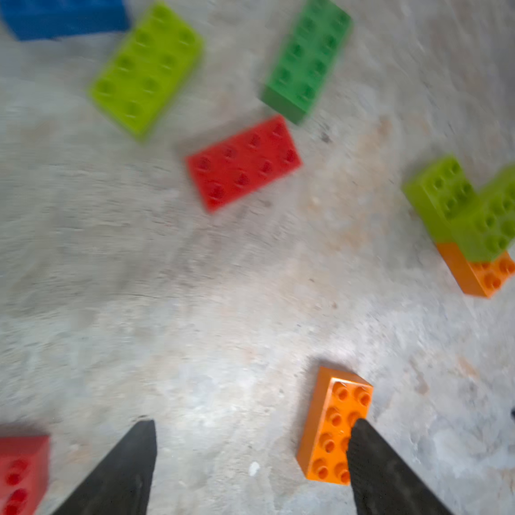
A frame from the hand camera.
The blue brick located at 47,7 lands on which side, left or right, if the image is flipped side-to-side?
right
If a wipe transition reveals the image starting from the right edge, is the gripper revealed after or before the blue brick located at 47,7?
before
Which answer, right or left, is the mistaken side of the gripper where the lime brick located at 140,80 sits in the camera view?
right
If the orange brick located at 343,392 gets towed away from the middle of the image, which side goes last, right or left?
left
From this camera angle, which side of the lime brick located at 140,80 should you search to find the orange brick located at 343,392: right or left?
right
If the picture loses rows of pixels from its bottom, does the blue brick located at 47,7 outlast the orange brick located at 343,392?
yes
